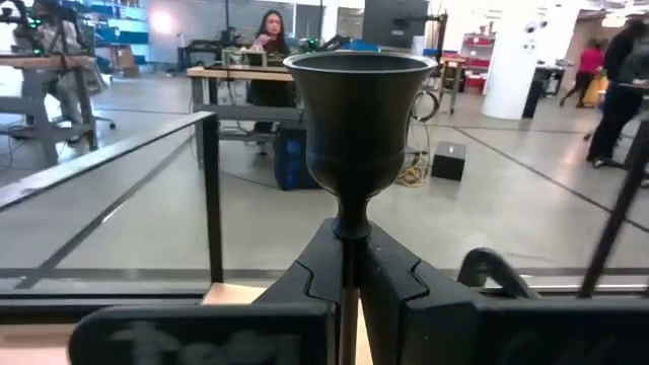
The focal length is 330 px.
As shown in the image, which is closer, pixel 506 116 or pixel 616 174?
pixel 616 174

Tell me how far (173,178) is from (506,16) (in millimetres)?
5047

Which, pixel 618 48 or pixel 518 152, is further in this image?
pixel 518 152

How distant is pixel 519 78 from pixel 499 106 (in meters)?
0.493

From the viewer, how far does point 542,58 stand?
505.1 cm

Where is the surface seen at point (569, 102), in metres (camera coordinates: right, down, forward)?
(4.133, -1.289, 5.437)

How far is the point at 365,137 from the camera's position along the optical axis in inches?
3.18

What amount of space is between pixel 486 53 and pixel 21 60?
5.901 meters

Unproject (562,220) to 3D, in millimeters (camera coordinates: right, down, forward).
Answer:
(1739, 295, 2357)

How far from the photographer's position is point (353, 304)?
0.312 feet

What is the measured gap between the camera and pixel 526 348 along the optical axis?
0.112 ft

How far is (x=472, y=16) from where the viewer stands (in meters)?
5.140

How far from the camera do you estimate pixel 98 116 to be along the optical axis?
3.830 meters

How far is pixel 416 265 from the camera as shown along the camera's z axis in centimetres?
7.2

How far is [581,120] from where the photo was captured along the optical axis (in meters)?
4.999

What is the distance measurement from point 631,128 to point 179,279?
458.0 centimetres

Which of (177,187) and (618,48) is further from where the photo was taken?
(618,48)

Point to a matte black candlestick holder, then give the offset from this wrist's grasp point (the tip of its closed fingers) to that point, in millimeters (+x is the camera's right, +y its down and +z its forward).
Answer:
(357, 128), offset (-2, -31, -30)
